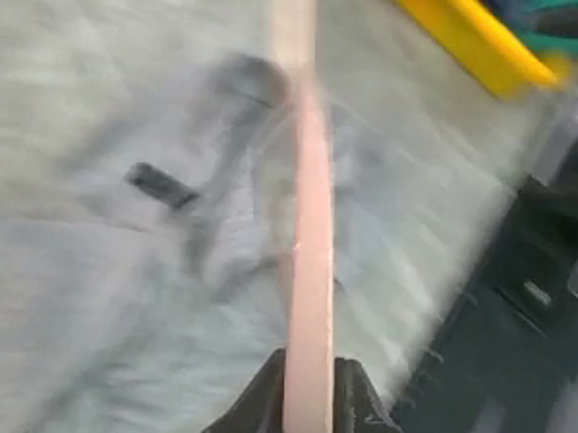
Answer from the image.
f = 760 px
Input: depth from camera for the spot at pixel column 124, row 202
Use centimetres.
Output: 46.7 cm.
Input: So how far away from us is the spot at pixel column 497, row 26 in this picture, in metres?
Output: 0.578 m.
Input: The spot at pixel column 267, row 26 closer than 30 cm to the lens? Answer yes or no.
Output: No.
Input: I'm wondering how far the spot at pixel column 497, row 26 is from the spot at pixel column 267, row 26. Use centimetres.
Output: 17.4 cm.
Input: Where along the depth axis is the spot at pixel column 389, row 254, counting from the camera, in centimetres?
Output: 54.7 cm.
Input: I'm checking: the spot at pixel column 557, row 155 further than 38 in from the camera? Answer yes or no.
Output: No.
